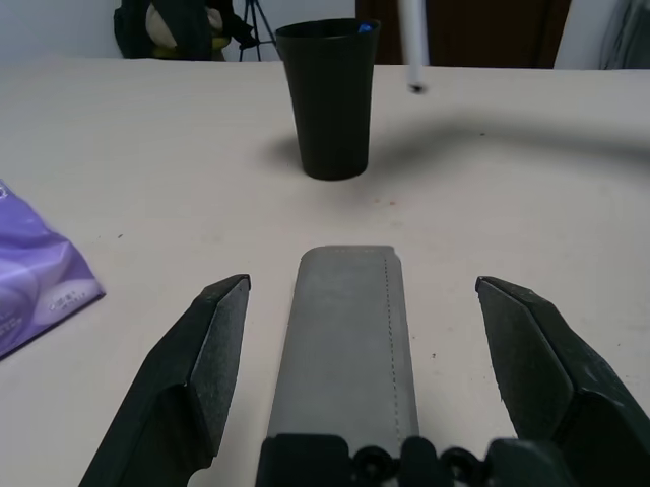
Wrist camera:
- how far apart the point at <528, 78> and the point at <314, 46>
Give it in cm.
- 38.6 centimetres
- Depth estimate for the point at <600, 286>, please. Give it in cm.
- 22.3 centimetres
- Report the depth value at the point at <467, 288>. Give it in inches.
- 9.1 inches
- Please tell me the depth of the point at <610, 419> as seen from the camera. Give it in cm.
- 6.8 centimetres
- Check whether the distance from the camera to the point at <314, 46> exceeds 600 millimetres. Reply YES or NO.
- NO
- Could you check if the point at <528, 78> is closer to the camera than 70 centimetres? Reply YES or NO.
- YES
